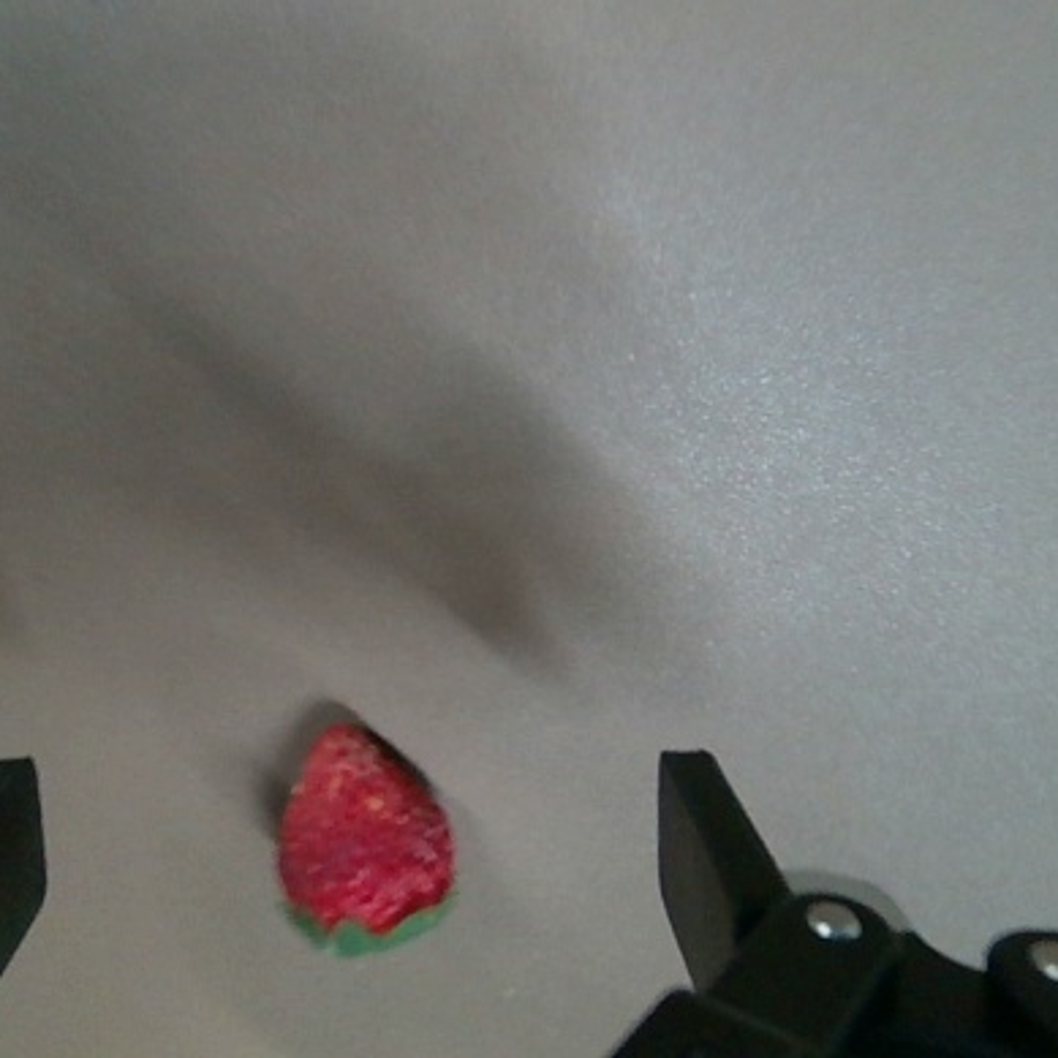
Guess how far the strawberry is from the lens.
7.0 in
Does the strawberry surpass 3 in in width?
no
